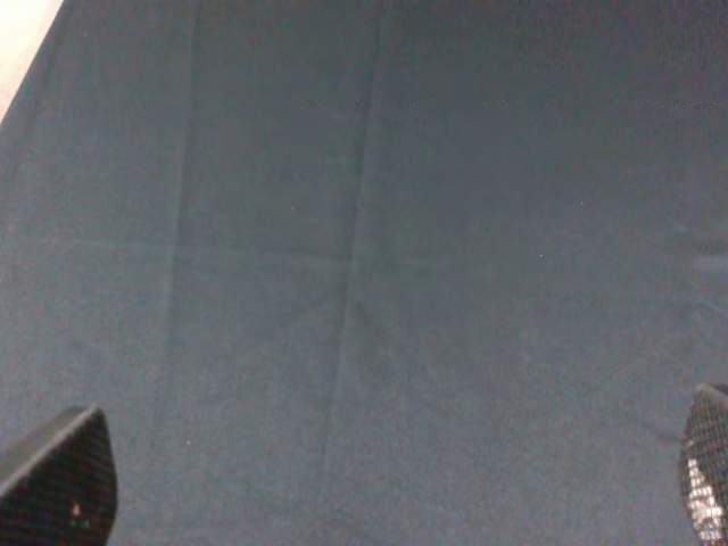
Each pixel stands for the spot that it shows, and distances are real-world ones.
Question: Find the distance between pixel [619, 380] and pixel [369, 308]. Tell me briefly.
Answer: About 14.1cm, straight-line.

Question: Report the depth value at pixel [596, 41]. Tell me briefly.
Answer: Roughly 51.8cm from the viewpoint.

Question: I'd like the distance from the camera to pixel [619, 380]. Tell me briefly.
Answer: Close to 37.7cm.

Question: the depth at pixel [589, 31]? Tell me briefly.
Answer: Roughly 52.4cm from the viewpoint.

Question: Seen from the camera, which is farther off, pixel [621, 494] or pixel [117, 42]? Tell me briefly.
Answer: It's pixel [117, 42].

Question: Work out how far pixel [369, 308] is from the camera's viewpoint. Tell me briefly.
Answer: I'd estimate 39.0cm.

Question: distance between pixel [621, 494] and pixel [117, 42]? Tell me briefly.
Answer: Roughly 42.7cm in a straight line.

Question: Estimate, in the real 3D scene, the distance from pixel [596, 41] to pixel [476, 402]. Tell me briefly.
Answer: Roughly 30.6cm.

